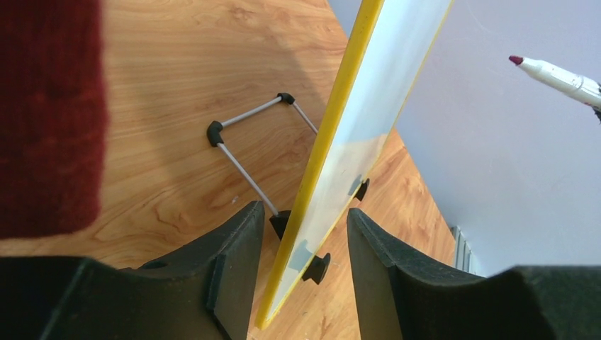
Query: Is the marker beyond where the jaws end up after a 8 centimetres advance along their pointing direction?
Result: no
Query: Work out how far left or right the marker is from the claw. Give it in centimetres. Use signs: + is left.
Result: -12.3
